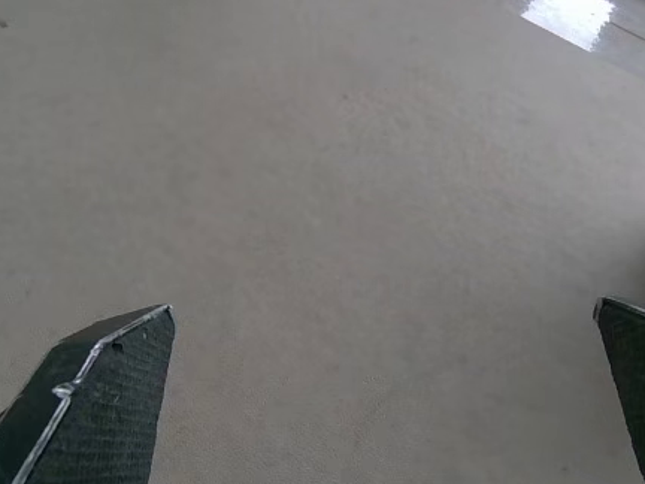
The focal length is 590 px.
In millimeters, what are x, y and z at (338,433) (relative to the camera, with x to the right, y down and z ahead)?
(4, 43, 131)

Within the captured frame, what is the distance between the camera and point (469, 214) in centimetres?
18.1

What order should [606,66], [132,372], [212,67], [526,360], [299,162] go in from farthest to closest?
[606,66]
[212,67]
[299,162]
[526,360]
[132,372]

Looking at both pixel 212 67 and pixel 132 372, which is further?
pixel 212 67

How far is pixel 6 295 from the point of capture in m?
0.144

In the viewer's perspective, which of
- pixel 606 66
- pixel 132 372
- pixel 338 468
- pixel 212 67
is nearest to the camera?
pixel 132 372

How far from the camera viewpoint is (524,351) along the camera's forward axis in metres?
0.150

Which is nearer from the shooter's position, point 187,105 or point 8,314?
point 8,314

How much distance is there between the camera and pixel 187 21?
0.228m

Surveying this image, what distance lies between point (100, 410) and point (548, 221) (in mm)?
150

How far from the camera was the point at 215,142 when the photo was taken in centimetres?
18.7

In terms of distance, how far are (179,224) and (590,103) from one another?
0.163 metres

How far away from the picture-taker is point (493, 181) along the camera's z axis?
0.191 meters

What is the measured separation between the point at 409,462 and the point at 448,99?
137 mm

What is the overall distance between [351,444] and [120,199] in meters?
0.094

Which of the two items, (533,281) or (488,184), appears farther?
(488,184)

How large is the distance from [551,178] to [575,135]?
28 millimetres

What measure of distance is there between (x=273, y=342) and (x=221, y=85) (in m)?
0.103

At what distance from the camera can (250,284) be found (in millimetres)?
155

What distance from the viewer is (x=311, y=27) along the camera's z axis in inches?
9.30

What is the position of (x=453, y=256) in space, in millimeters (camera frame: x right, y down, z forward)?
(38, 4, 169)

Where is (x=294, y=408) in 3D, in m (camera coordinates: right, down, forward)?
(-0.006, 0.038, 0.134)

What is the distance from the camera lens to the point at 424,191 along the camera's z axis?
18.5 cm
